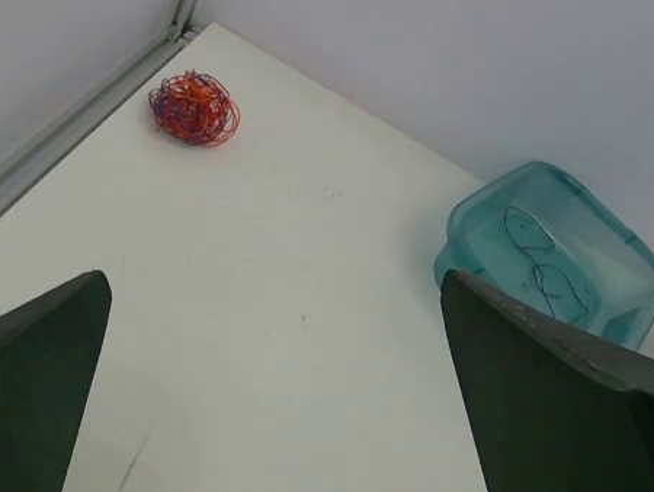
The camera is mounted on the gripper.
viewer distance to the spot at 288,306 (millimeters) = 585
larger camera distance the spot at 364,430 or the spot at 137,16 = spot at 137,16
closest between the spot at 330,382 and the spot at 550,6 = spot at 330,382
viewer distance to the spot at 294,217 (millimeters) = 668
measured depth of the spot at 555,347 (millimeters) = 96
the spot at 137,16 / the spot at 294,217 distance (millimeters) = 340
